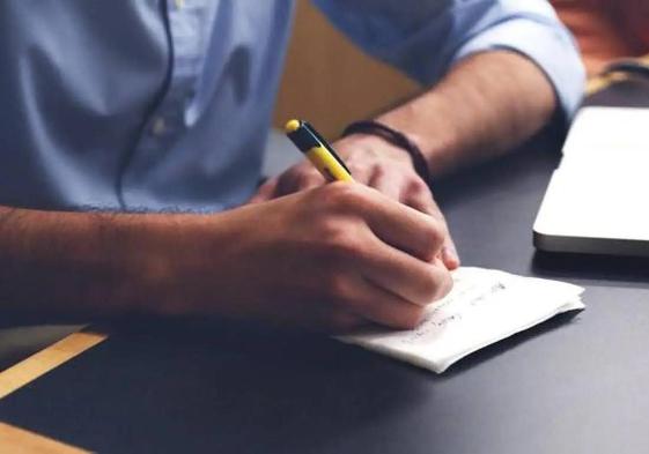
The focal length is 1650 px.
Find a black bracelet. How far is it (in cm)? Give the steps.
Position in the image: (393, 141)
Opposite edges: (355, 121), (429, 171)
Size in pixels = √((429 − 355)² + (171 − 121)²) = 89 px
Physical size ≈ 6.6 cm
Depth = focal length × physical size / size in pixels = 1650 × 6.6 / 89 = 122.4 cm
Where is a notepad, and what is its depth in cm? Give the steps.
Position in the image: (473, 318)
Opposite edges: (339, 339), (582, 288)
Size in pixels = √((582 − 339)² + (339 − 288)²) = 248 px
Physical size ≈ 14.3 cm
Depth = focal length × physical size / size in pixels = 1650 × 14.3 / 248 = 95.1 cm
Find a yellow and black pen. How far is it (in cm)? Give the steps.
Position in the image: (317, 151)
Opposite edges: (288, 121), (346, 180)
Size in pixels = √((346 − 288)² + (180 − 121)²) = 83 px
Physical size ≈ 5.0 cm
Depth = focal length × physical size / size in pixels = 1650 × 5.0 / 83 = 99.4 cm
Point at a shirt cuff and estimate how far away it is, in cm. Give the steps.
Position in the image: (541, 53)
Opposite edges: (491, 28), (584, 82)
Size in pixels = √((584 − 491)² + (82 − 28)²) = 108 px
Physical size ≈ 9.1 cm
Depth = focal length × physical size / size in pixels = 1650 × 9.1 / 108 = 139.0 cm
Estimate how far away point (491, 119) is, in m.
1.278
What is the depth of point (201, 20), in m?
1.300
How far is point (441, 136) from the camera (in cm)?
123.9
